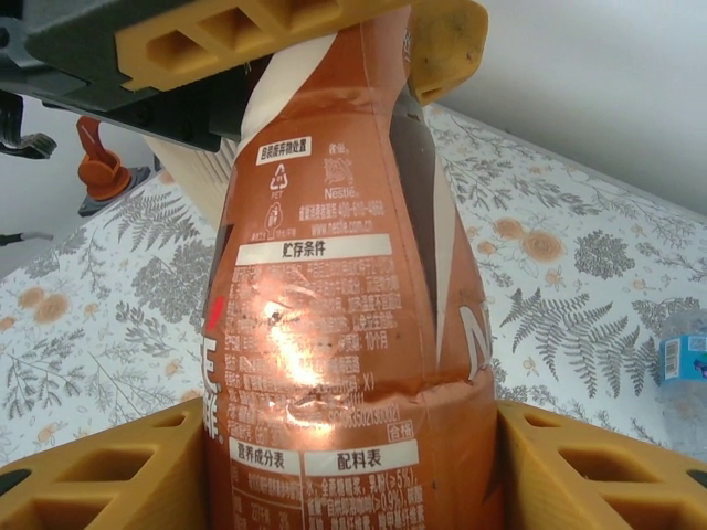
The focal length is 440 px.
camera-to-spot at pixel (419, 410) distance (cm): 6.4
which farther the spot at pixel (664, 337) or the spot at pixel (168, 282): spot at pixel (168, 282)
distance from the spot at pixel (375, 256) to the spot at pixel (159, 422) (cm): 5.2
